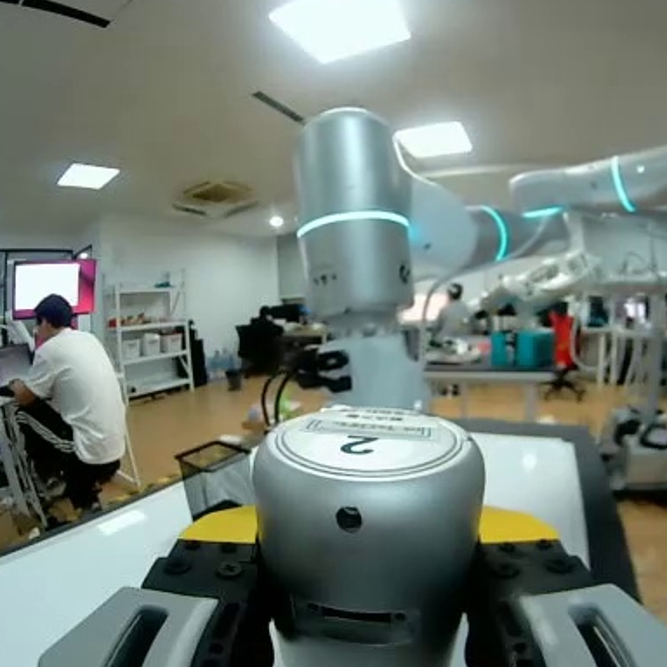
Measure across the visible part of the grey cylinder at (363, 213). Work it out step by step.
Actual size ≈ 9.4 cm
Endpoints: (298, 215), (408, 212)
Size in pixels = √((408 − 298)² + (215 − 212)²) = 110 px
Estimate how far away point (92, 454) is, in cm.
117.2
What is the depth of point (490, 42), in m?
1.553
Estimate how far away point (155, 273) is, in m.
4.476
